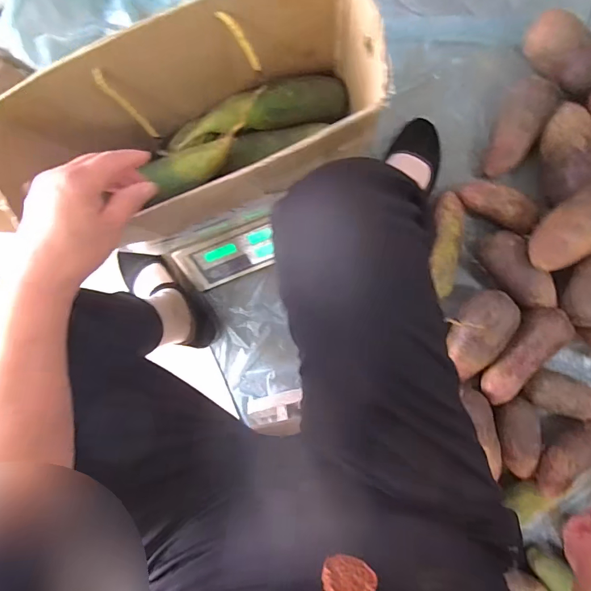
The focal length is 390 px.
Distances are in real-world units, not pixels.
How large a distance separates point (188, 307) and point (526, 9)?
0.732 metres

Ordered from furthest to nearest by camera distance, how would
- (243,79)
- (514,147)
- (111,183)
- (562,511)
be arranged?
1. (562,511)
2. (514,147)
3. (243,79)
4. (111,183)

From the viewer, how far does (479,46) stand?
2.104ft

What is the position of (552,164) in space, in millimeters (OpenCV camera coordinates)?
(391, -200, 604)

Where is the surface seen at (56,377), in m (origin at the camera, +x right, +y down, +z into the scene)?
(-0.181, 0.062, 0.286)

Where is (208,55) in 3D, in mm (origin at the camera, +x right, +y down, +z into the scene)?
(-95, -258, 415)

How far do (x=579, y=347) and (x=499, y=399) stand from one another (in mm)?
175

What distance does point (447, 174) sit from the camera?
0.649 metres

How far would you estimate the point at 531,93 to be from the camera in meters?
0.595

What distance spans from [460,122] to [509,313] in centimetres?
32.6

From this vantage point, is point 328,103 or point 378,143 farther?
point 378,143

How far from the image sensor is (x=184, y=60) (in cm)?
41.5

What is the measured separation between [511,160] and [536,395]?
0.373 metres

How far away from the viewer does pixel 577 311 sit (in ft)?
1.928

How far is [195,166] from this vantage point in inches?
18.66

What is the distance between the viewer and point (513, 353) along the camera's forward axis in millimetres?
614

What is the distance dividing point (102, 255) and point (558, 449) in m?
0.695

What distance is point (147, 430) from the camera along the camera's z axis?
0.437m

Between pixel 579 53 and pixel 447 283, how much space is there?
374mm

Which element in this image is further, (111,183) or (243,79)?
(243,79)

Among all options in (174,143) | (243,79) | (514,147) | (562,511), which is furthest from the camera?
(562,511)

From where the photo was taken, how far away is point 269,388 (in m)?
0.720

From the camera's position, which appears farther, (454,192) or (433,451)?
(454,192)
